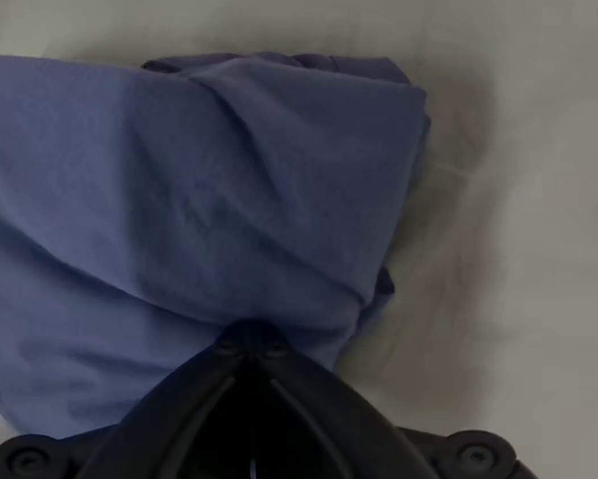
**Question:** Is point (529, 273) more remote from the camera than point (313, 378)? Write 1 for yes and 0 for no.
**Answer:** 1

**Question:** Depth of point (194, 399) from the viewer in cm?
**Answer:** 7.0 cm

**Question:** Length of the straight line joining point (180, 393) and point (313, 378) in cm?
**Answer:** 3.4 cm

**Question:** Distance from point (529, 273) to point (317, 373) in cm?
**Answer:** 15.3 cm

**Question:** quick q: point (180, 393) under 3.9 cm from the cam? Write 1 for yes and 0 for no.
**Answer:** 0

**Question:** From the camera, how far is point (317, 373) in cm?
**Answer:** 8.5 cm

